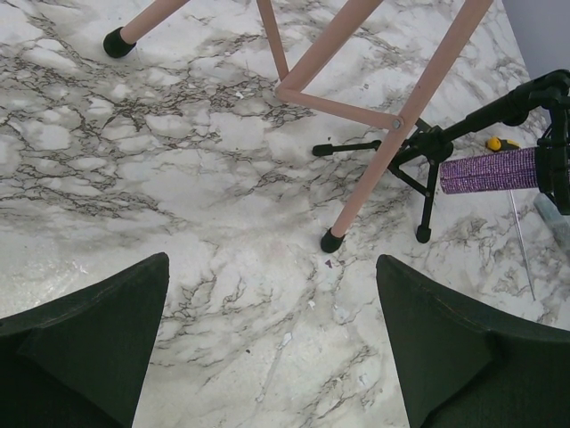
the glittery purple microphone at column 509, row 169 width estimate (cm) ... 3.3
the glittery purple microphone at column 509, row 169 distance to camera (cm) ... 31.3
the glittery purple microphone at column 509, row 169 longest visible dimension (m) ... 0.085
